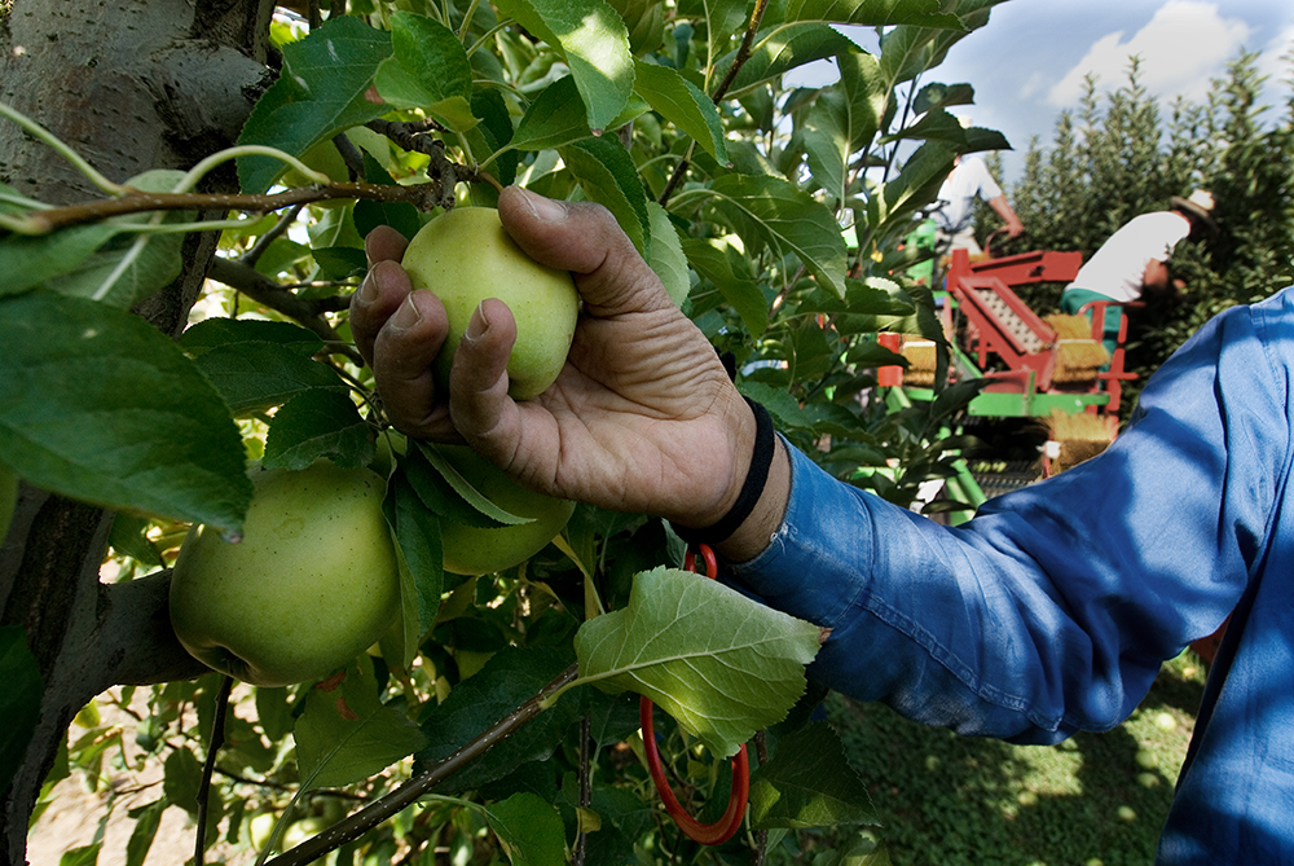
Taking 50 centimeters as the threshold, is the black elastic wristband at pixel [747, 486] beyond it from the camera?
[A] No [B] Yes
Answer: A
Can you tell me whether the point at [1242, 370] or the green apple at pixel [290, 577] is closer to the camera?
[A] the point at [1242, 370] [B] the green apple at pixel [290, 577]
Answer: B
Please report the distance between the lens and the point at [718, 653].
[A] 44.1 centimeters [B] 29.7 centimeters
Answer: B
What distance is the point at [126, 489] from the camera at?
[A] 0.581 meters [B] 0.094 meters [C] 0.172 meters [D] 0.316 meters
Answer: C
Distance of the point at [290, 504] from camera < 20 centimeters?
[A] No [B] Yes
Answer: A
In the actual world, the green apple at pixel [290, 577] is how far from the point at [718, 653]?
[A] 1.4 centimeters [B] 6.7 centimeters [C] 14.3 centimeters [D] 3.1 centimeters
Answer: C
